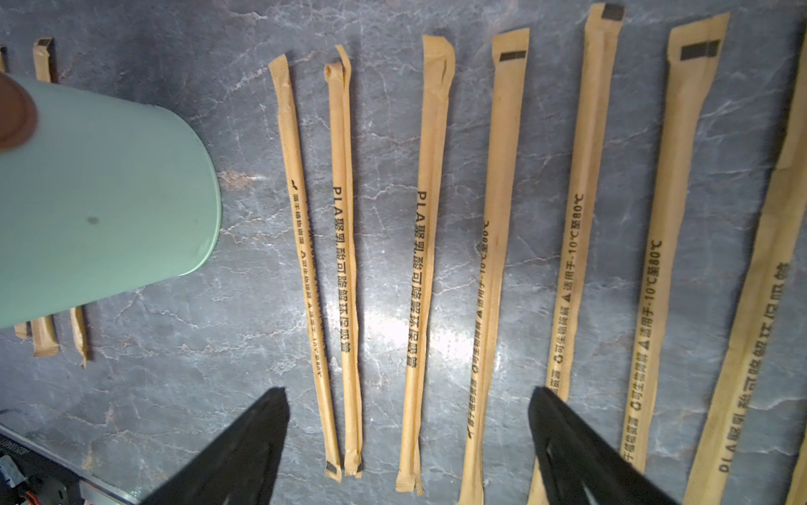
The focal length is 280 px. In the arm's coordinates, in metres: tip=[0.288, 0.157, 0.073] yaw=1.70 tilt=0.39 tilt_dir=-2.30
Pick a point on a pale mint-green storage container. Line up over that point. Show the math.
Pale mint-green storage container: pixel (110, 198)
Going straight down, the gripper lands at: (436, 326)
Gap right in the picture ~ -0.139 m
Gap up in the picture ~ 0.062 m
Picture right, in the arm's axes = (cos(yaw), sin(yaw)) = (cos(1.70), sin(1.70)) = (-0.129, 0.992)
Picture up, in the arm's axes = (-sin(yaw), cos(yaw)) = (-0.992, -0.129)
Move = gap right * picture right + gap up * picture up = -0.139 * (-0.129, 0.992) + 0.062 * (-0.992, -0.129) = (-0.044, -0.146) m
Goal = tip + move = (0.288, 0.157) + (-0.044, -0.146) = (0.244, 0.011) m
Length of the move = sqrt((-0.044)**2 + (-0.146)**2) = 0.152 m
Lined up before moving (within 0.02 m)? 0.152 >= 0.02, so no
